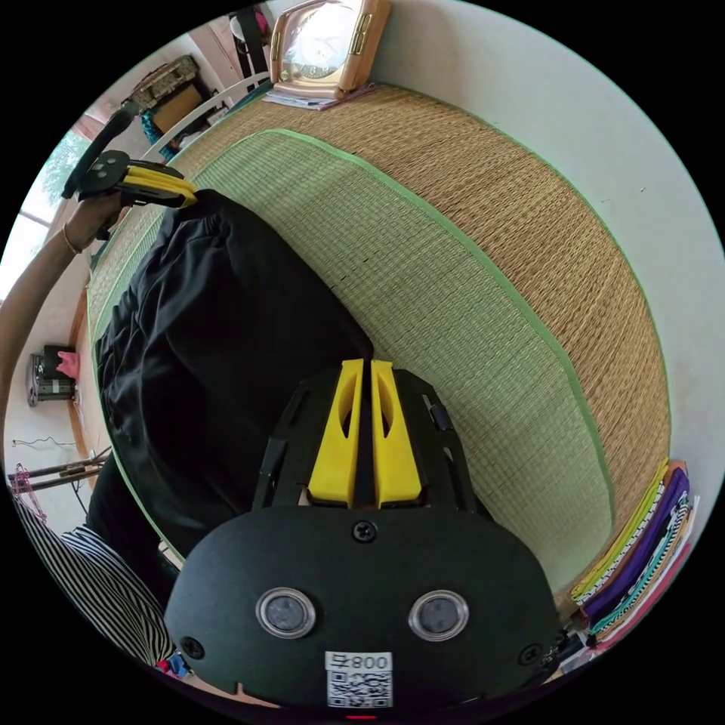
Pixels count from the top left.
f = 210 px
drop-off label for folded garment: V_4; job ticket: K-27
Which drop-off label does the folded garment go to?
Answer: Label V_4
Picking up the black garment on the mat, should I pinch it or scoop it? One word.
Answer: Pinch
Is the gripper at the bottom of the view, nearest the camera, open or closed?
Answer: It's closed, or very nearly so.
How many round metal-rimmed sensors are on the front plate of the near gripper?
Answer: Two of them
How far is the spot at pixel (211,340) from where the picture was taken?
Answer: ~0.210 m
